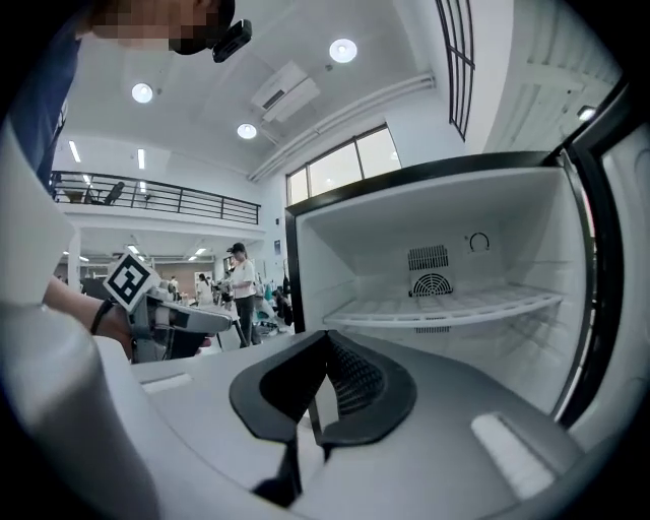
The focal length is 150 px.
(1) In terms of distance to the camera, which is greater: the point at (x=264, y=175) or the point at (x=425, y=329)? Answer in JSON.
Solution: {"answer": "point at (x=264, y=175)"}
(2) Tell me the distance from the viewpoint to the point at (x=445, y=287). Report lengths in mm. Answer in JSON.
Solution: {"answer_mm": 278}
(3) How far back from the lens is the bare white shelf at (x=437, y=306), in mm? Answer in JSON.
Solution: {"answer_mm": 206}
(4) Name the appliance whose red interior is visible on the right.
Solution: It looks like a fridge or freezer, but its interior is white, not red.
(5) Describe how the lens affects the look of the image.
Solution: The image has strong wide-angle fisheye distortion, with dark corners.
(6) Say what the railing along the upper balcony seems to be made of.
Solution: It seems to be made of dark-painted metal bars.
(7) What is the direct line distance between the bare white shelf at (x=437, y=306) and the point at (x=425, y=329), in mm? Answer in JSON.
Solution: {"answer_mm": 140}
